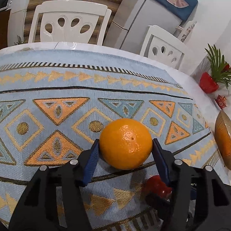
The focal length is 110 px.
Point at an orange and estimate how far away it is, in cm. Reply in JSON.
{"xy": [125, 143], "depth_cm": 9.5}
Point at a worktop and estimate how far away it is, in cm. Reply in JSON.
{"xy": [72, 92], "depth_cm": 14.8}
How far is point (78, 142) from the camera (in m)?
0.12
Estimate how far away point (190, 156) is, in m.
0.18
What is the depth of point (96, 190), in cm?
9.3
